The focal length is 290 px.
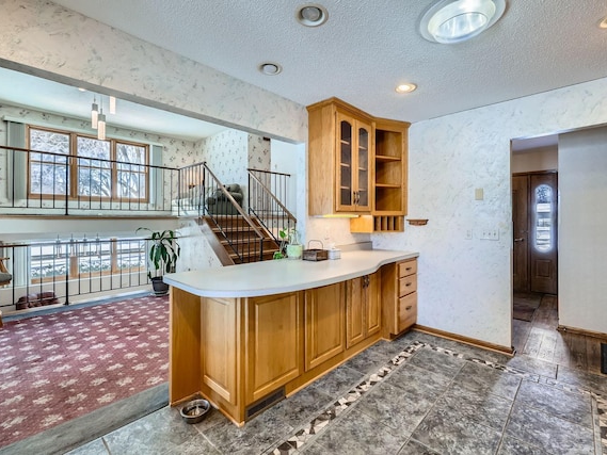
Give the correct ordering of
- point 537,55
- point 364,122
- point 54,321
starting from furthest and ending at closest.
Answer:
1. point 54,321
2. point 364,122
3. point 537,55

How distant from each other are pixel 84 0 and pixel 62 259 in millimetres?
6116

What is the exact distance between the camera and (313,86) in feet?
8.28

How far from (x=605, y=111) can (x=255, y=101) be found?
2.89m

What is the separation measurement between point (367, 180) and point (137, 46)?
7.62 feet

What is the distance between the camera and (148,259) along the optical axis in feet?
21.8

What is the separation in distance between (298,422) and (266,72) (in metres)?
2.51

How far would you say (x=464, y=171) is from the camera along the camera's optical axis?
304cm

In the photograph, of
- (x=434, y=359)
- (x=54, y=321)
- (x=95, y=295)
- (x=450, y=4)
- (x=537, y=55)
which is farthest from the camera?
(x=95, y=295)

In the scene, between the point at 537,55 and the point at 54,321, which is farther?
the point at 54,321

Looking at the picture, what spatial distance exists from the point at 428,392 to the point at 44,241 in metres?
6.71

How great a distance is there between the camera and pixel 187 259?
18.1ft

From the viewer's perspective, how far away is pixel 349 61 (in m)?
2.09

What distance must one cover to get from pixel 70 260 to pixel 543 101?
7.94 metres

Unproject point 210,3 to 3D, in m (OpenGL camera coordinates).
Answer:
(-0.49, 1.19, -1.57)

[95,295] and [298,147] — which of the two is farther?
[95,295]

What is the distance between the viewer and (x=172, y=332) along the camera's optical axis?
6.65 feet

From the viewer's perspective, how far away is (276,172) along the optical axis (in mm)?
6409

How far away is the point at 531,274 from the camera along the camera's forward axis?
195 inches

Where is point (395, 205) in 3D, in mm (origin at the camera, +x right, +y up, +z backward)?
(1149, 280, -3564)

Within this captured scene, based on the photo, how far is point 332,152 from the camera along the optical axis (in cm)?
284

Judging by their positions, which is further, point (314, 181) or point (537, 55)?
point (314, 181)

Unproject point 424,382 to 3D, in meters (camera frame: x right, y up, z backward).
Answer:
(0.97, -1.24, -2.29)
